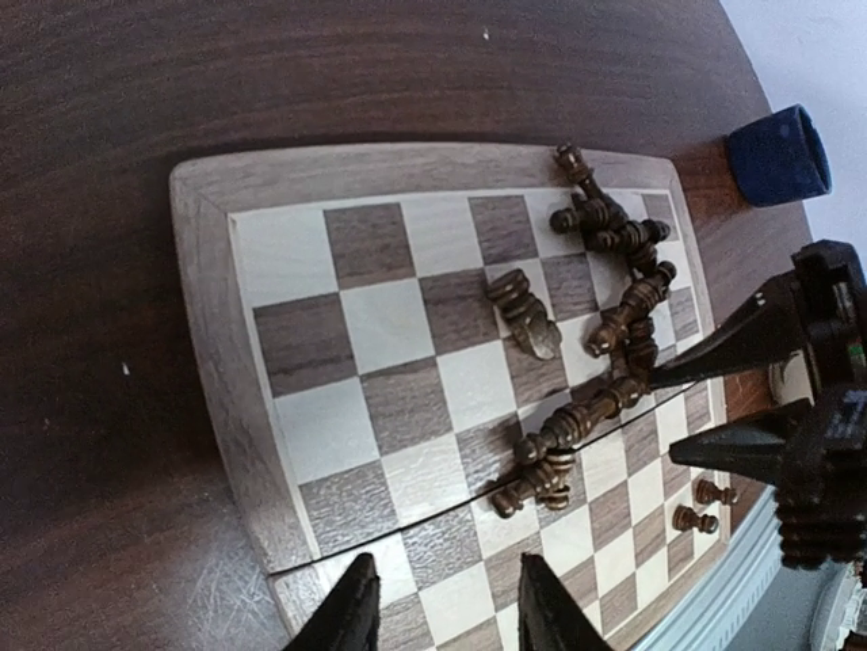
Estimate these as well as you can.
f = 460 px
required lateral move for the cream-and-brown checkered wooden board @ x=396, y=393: Left.
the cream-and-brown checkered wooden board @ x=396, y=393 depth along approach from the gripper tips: 0.075 metres.
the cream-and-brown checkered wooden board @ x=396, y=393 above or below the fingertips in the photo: Above.
